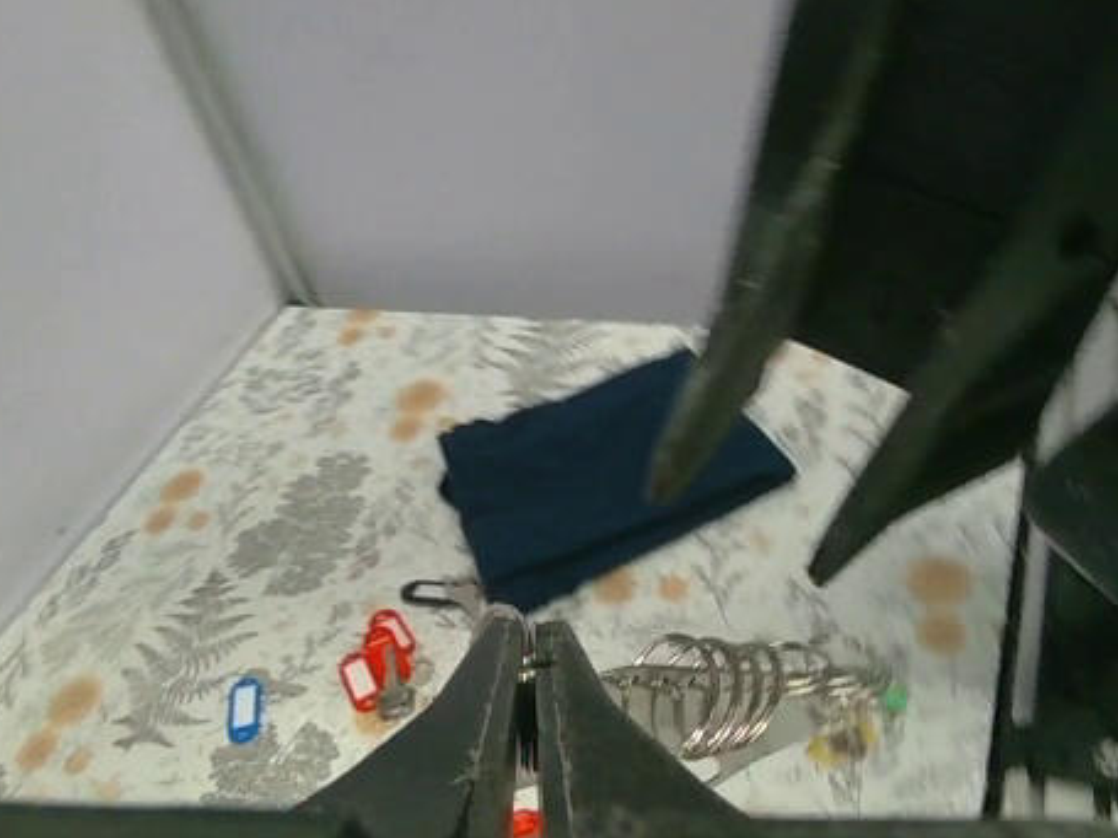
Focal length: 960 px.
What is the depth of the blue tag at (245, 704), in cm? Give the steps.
Physical size: about 4.6 cm
Edge pixels: (242, 744), (248, 678)
Size in pixels = sqrt((248 - 242)^2 + (744 - 678)^2) = 66 px
Distance from the camera = focal length * physical size / size in pixels = 960 * 4.6 / 66 = 66.9 cm
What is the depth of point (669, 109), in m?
0.738
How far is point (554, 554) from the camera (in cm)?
64.1
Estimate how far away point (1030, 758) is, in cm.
49.2
